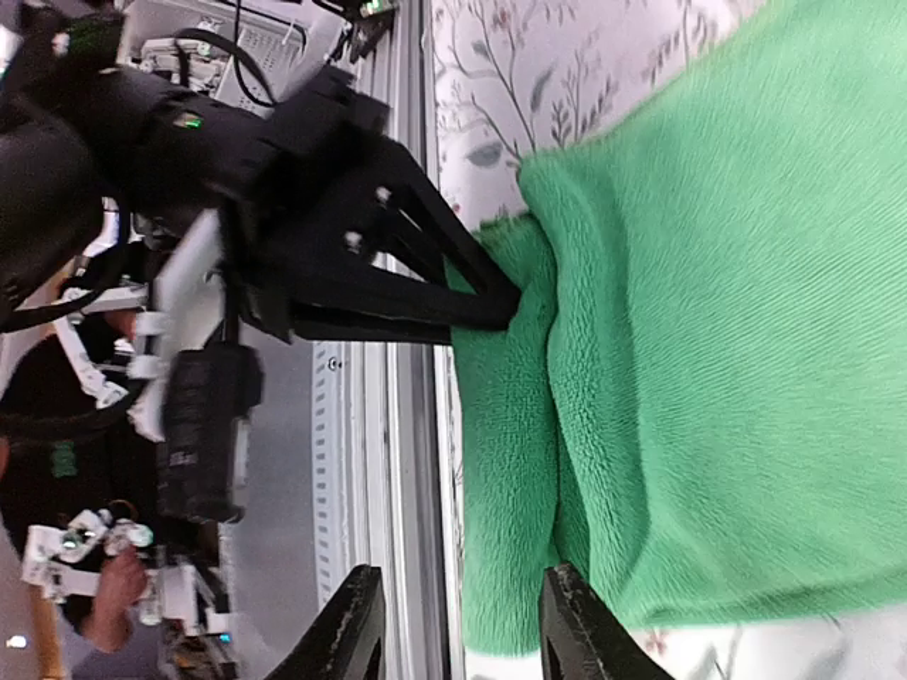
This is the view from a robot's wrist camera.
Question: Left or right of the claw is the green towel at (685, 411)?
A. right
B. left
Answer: A

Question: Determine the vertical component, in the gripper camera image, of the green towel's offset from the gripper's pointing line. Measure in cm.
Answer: 1.6cm up.

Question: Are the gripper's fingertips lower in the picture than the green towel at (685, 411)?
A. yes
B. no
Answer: A

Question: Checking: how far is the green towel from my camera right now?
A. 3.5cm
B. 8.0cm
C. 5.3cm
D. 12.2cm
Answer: D

